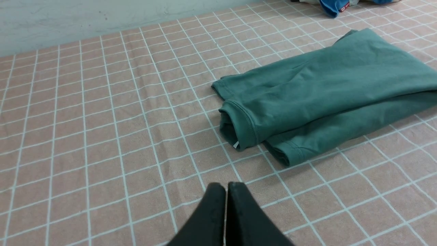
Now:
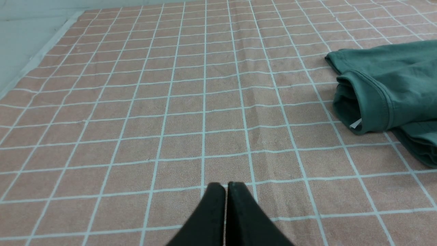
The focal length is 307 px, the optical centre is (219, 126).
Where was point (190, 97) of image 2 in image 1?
[105, 143]
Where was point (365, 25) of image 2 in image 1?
[239, 48]
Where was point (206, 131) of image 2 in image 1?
[125, 173]
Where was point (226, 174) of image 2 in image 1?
[148, 208]
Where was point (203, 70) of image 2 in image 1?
[112, 113]
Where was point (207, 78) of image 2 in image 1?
[117, 121]
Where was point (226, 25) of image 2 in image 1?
[125, 62]
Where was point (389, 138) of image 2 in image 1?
[261, 149]
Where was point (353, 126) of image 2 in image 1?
[235, 146]
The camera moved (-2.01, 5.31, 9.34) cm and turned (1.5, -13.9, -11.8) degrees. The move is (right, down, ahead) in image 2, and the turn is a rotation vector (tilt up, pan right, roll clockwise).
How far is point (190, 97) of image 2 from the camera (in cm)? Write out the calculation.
In image 1: (105, 143)
Lens distortion: small
Without the rotation = (105, 143) rotated by (-1.5, 13.9, 11.8) degrees = (182, 135)
Shift in y = 135 - 97 = 38 px
Pixels from centre = 135 - 126 = 9 px
Depth = (focal length * move down - pixels from centre * move ahead) / shift = (307 * 5.31 - 9 * 9.34) / 38 = (1630.17 - 84.06) / 38 = 1546.11 / 38 = 40.7 cm
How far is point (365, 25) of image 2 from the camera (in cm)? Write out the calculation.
In image 1: (239, 48)
Lens distortion: small
Without the rotation = (239, 48) rotated by (-1.5, 13.9, 11.8) degrees = (331, 66)
Shift in y = 66 - 25 = 41 px
Pixels from centre = 66 - 126 = -60 px
Depth = (focal length * move down - pixels from centre * move ahead) / shift = (307 * 5.31 - (-60) * 9.34) / 41 = (1630.17 - (-560.4)) / 41 = 2190.57 / 41 = 53.4 cm
